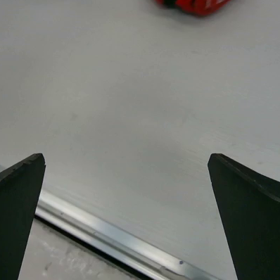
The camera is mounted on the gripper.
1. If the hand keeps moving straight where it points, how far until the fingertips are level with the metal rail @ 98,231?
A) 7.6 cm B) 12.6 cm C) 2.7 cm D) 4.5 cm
D) 4.5 cm
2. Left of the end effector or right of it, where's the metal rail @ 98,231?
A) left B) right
A) left
